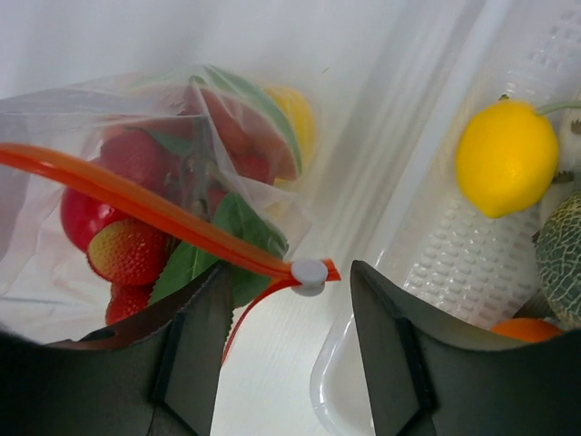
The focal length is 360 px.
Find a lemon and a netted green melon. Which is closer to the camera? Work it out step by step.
Lemon: pixel (507, 153), depth ≈ 24.9 cm
Netted green melon: pixel (557, 242), depth ≈ 21.8 cm
Comparison: 21.8 < 24.9
Closer to the camera: netted green melon
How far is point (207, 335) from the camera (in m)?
0.107
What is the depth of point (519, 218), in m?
0.302
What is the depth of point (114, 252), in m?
0.174
